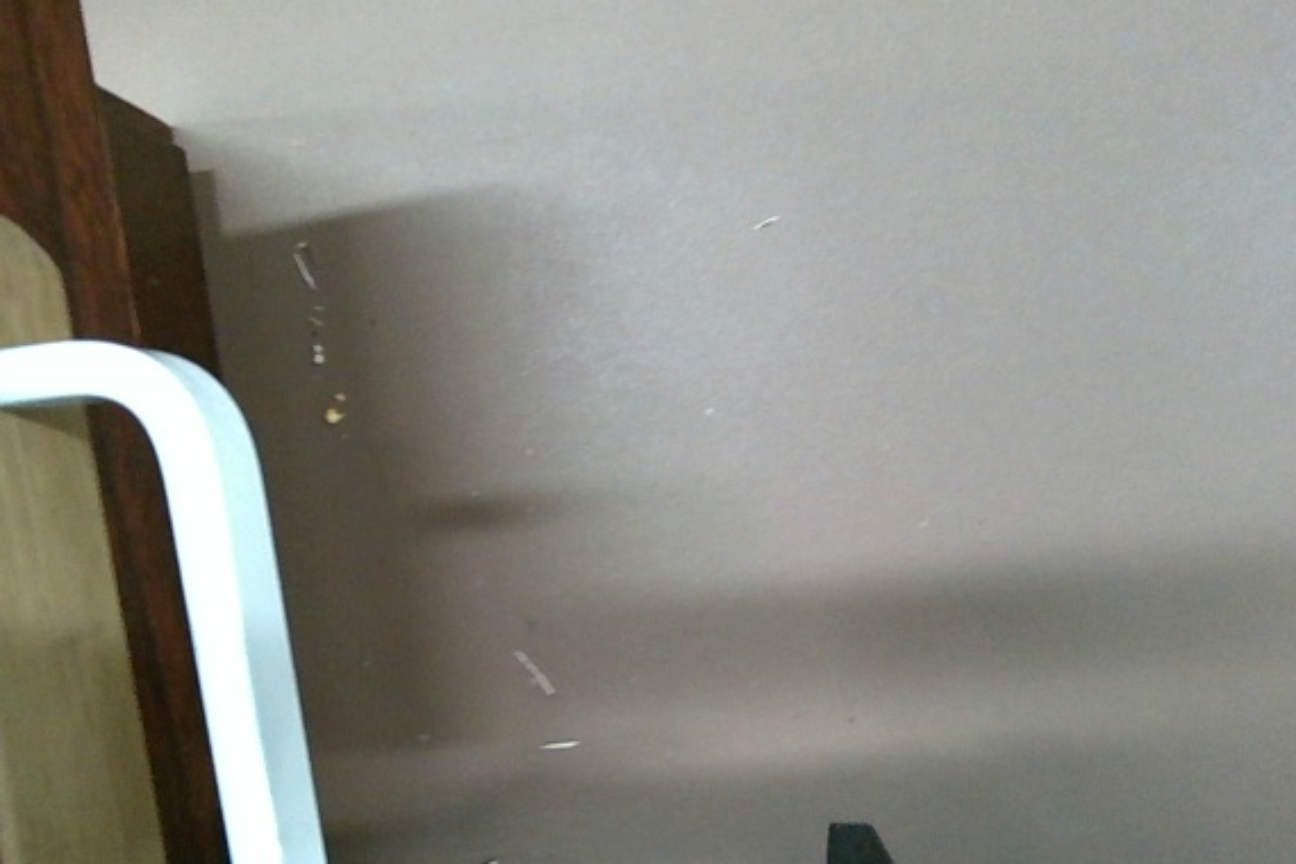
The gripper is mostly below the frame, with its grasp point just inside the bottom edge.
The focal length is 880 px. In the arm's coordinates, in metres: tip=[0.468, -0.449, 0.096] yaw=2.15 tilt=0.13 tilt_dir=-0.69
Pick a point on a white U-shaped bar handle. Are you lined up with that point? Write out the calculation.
White U-shaped bar handle: pixel (192, 419)
Where the gripper would land: (636, 670)
Gap right in the image ≈ -0.041 m
Gap up in the image ≈ 0.081 m
Image right, in the arm's axes = (cos(yaw), sin(yaw)) = (cos(2.15), sin(2.15)) = (-0.547, 0.837)
Image up, in the arm's axes = (-sin(yaw), cos(yaw)) = (-0.837, -0.547)
Move = gap right × image right + gap up × image up = -0.041 × (-0.547, 0.837) + 0.081 × (-0.837, -0.547) = (-0.045, -0.079) m
Goal = tip + move = (0.468, -0.449) + (-0.045, -0.079) = (0.423, -0.528) m
Distance to move = √((-0.045)² + (-0.079)²) = 0.091 m
Lined up (within 0.02 m)? 0.091 ≥ 0.02, so no
